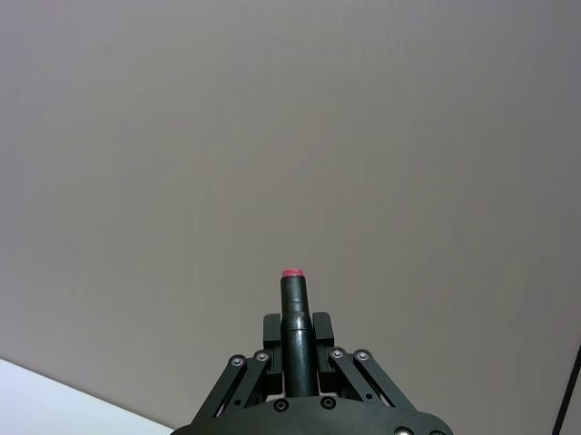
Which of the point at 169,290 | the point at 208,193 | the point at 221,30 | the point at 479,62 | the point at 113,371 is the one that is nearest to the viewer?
the point at 479,62

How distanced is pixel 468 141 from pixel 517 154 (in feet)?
0.102

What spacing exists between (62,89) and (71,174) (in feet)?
0.258

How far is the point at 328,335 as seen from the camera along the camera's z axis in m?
0.148

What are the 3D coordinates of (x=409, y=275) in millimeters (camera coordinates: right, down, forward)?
(92, 43, 269)

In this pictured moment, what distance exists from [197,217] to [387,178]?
0.535 ft

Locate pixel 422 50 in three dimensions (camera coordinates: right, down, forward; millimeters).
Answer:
(89, -111, 234)

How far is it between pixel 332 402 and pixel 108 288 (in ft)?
1.048

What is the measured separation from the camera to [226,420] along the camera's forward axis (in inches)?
3.97

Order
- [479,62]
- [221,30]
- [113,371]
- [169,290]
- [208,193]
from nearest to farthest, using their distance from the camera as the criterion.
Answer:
1. [479,62]
2. [221,30]
3. [208,193]
4. [169,290]
5. [113,371]

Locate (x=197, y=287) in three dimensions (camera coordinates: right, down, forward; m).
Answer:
(-0.083, 0.065, 0.329)

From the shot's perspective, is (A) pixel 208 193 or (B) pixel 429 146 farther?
(A) pixel 208 193

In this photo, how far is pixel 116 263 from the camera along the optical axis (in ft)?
1.151

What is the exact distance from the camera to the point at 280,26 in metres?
0.258

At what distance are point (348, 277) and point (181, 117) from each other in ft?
0.625

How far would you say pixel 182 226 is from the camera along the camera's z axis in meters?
0.320

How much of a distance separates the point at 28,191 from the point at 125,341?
183 millimetres

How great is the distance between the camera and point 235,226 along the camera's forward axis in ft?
0.998

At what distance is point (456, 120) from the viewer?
23.7 cm

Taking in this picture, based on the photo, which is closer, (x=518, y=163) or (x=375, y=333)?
(x=518, y=163)

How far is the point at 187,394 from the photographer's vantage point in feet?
1.177

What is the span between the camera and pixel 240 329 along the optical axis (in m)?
0.324

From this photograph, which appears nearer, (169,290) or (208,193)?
(208,193)
